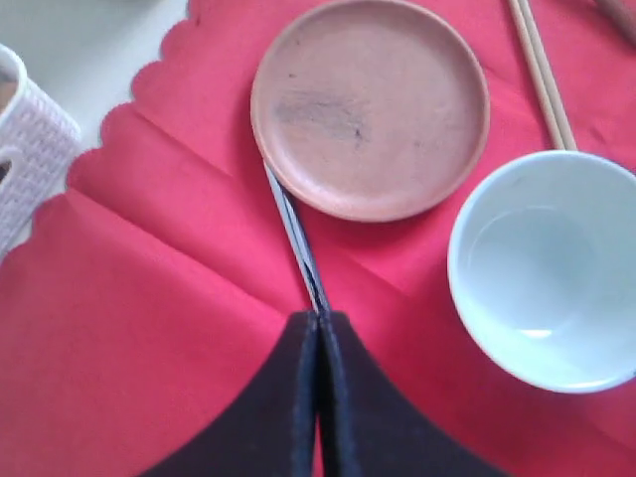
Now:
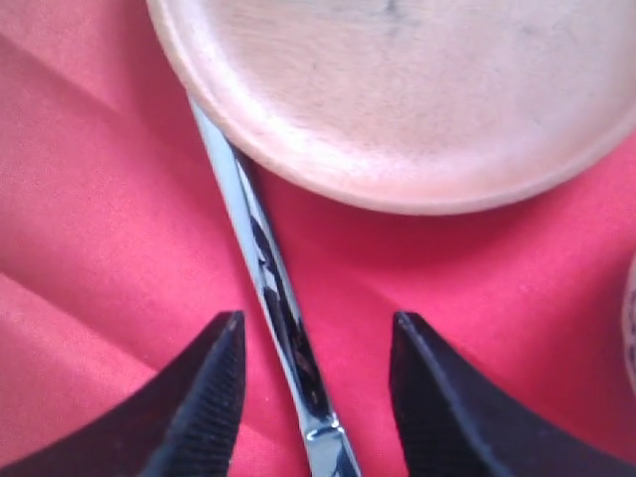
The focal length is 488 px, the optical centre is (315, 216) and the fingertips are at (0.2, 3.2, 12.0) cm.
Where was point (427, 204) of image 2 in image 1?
[373, 217]
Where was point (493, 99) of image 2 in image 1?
[402, 173]
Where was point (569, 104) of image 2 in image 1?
[433, 175]
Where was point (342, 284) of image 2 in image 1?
[336, 255]
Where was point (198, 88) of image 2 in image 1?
[274, 168]
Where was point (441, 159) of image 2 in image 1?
[379, 198]
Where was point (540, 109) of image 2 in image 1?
[421, 177]
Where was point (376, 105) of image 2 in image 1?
[351, 175]
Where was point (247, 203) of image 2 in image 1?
[290, 218]
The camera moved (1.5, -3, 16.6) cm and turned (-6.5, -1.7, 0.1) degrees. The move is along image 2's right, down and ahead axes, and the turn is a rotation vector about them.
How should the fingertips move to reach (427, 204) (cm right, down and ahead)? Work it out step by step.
Same point in image 1: (373, 217)
Lens distortion: small
Without the rotation = (373, 217) rotated by (6.5, 1.7, -0.1) degrees = (388, 161)
Parallax in y = 161 - 204 = -43 px
Pixels from centre = 161 - 216 = -55 px
Depth = (focal length · move down - pixels from centre · move ahead) / parallax = (488 · (-3) - (-55) · 16.6) / (-43) = (-1464 - (-913)) / (-43) = -551 / (-43) = 12.8 cm
Right of the camera = (x - centre x) · depth / focal length = (427 - 315) · 12.8 / 488 = 2.9 cm
Down from the camera = (y - centre y) · depth / focal length = (204 - 216) · 12.8 / 488 = -0.3 cm
Offset = (right, down, depth) - fingertips = (2.9, -0.3, 12.8) - (0.2, 3.2, 12.0) = (2.7, -3.5, 0.8) cm
Between the fingers? no
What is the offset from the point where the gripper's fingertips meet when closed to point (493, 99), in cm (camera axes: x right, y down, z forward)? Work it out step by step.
Same point in image 1: (402, 173)
Lens distortion: small
Without the rotation = (402, 173) rotated by (6.5, 1.7, -0.1) degrees = (419, 116)
Parallax in x = 419 - 493 = -74 px
Pixels from centre = 419 - 315 = 104 px
Depth = (focal length · move right - pixels from centre · move ahead) / parallax = (488 · 1.5 - 104 · 16.6) / (-74) = (732 - 1726.4) / (-74) = -994.4 / (-74) = 13.4 cm
Right of the camera = (x - centre x) · depth / focal length = (493 - 315) · 13.4 / 488 = 4.9 cm
Down from the camera = (y - centre y) · depth / focal length = (99 - 216) · 13.4 / 488 = -3.2 cm
Offset = (right, down, depth) - fingertips = (4.9, -3.2, 13.4) - (0.2, 3.2, 12.0) = (4.7, -6.4, 1.4) cm
Between the fingers? no
